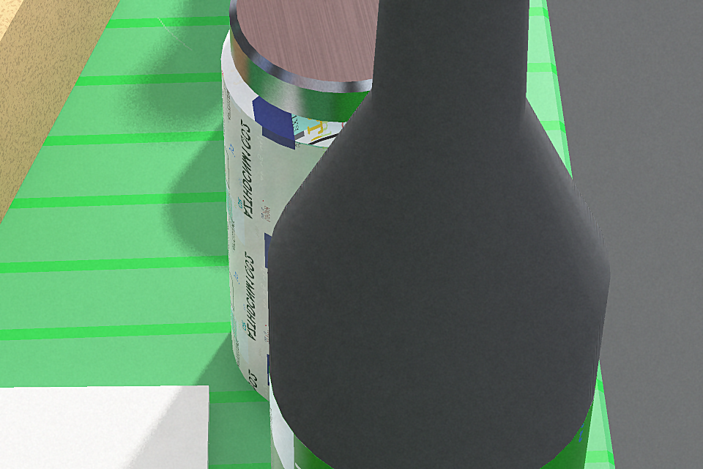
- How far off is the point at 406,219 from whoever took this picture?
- It's about 0.520 metres away.
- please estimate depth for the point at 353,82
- 0.653 metres, roughly.
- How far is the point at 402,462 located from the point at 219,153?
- About 0.294 metres.
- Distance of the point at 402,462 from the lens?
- Around 0.556 metres.
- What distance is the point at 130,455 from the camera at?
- Close to 0.745 metres.
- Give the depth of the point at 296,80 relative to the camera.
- Estimated at 0.655 metres.
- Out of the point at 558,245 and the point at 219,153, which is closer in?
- The point at 558,245 is nearer.
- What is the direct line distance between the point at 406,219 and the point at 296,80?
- About 0.141 metres.
